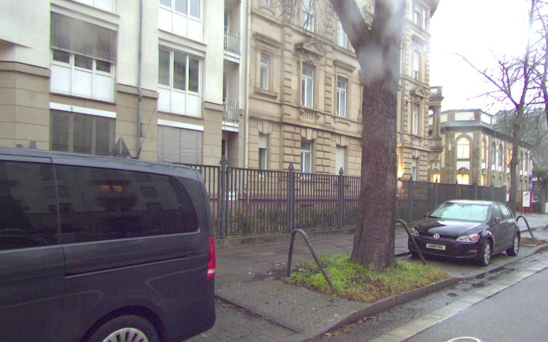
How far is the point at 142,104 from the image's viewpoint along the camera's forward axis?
1502cm

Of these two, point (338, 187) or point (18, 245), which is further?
point (338, 187)

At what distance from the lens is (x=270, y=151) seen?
65.1 feet

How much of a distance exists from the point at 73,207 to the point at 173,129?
13.5 meters

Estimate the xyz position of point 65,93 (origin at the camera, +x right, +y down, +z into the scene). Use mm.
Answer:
(-6746, -2424, 13280)

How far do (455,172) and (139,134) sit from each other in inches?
1360

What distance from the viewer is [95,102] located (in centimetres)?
1380

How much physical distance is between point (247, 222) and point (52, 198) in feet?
27.5

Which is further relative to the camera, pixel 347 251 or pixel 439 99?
pixel 439 99

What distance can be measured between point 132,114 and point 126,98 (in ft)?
1.78

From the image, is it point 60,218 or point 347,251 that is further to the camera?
point 347,251

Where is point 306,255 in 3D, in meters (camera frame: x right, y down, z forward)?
(0.73, 1.84, 9.21)

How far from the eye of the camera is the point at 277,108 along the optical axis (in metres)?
20.2

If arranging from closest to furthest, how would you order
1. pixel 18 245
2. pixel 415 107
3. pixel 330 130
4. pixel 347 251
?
pixel 18 245 → pixel 347 251 → pixel 330 130 → pixel 415 107

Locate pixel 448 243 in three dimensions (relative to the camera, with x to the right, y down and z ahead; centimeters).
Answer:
(390, 157, 922)

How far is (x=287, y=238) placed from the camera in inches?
458

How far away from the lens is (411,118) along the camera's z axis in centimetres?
3004

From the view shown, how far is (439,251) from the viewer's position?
9.45 meters

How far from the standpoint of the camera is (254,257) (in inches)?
329

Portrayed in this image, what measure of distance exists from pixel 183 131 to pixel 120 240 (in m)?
13.6

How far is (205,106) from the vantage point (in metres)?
17.0

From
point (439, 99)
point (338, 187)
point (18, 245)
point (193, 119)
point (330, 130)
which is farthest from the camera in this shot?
point (439, 99)

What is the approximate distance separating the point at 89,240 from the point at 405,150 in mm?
28360
